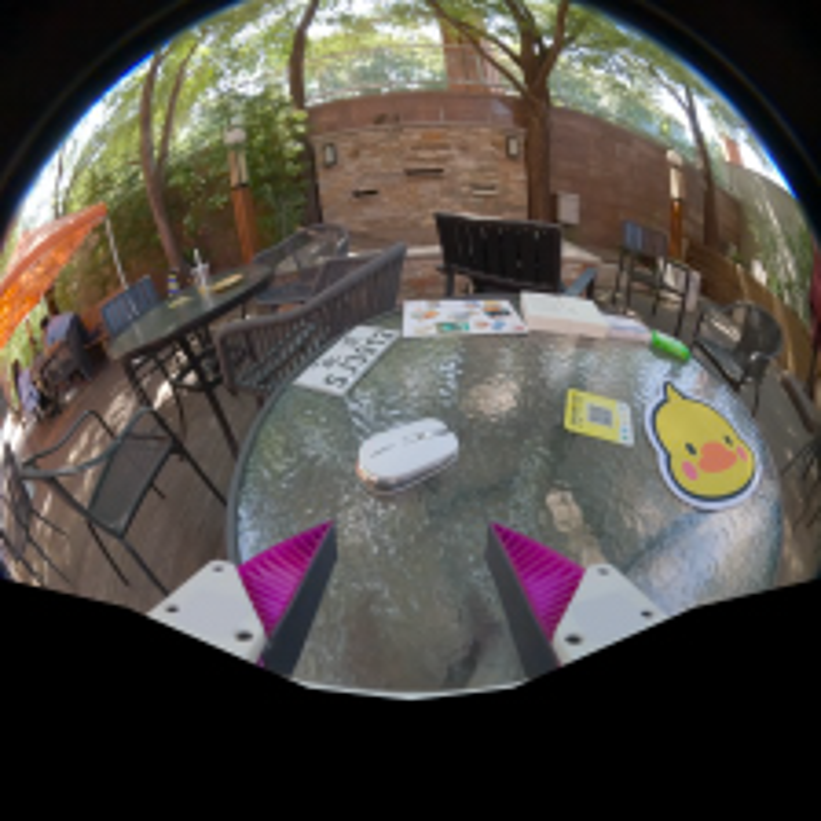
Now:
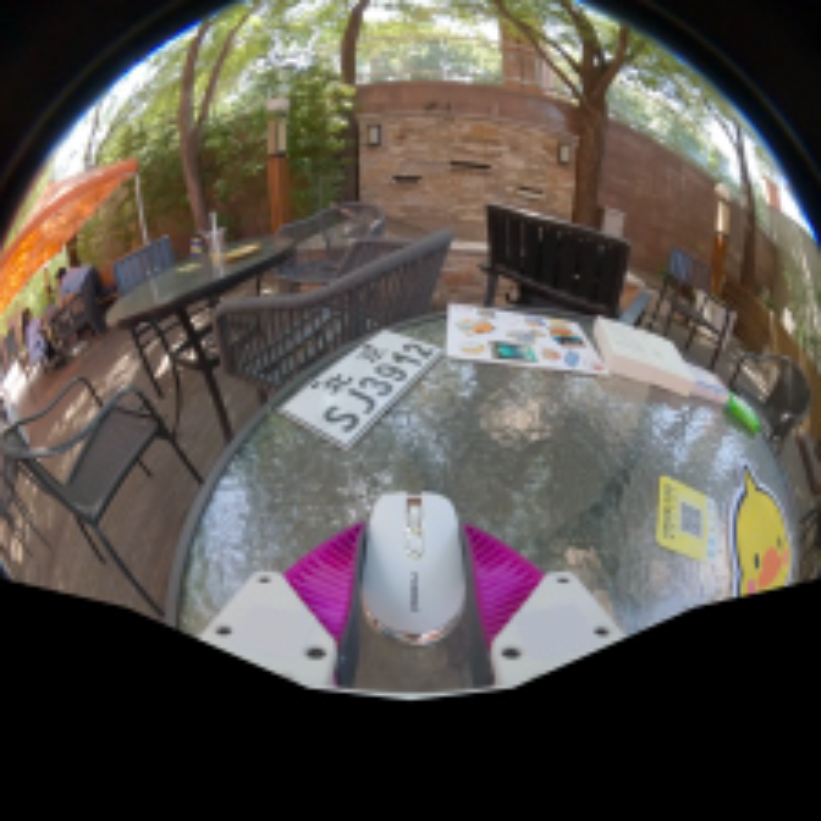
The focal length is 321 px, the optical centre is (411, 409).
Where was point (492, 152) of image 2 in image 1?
[443, 156]
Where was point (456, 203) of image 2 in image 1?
[414, 210]
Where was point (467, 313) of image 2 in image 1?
[418, 305]
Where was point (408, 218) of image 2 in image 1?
[371, 230]
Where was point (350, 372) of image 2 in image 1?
[338, 353]
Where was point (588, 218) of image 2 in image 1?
[541, 205]
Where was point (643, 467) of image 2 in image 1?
[552, 385]
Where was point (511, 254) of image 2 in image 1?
[462, 253]
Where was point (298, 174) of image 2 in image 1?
[262, 201]
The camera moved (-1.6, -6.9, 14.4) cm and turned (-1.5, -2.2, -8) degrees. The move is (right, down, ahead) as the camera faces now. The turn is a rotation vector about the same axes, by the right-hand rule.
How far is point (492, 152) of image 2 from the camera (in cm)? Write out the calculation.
In image 1: (443, 156)
Lens distortion: too large to triangulate
Estimated depth ≈ 269.2 cm
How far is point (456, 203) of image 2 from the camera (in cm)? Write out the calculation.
In image 1: (414, 210)
Lens distortion: too large to triangulate
Estimated depth ≈ 321.5 cm
